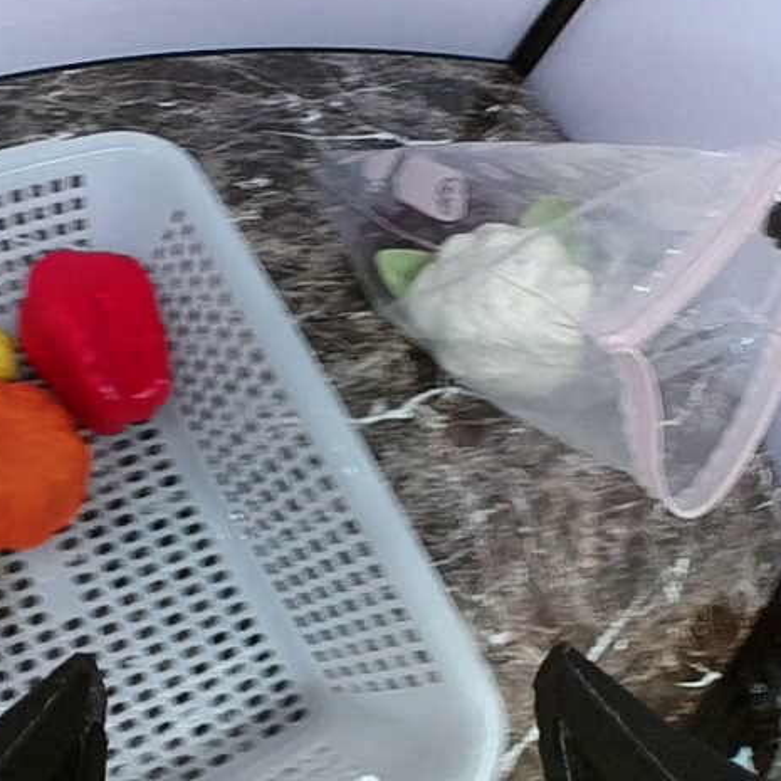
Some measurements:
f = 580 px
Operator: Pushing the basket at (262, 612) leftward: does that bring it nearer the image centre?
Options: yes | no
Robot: no
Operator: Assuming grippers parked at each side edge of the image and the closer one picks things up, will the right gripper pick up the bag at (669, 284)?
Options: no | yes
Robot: yes
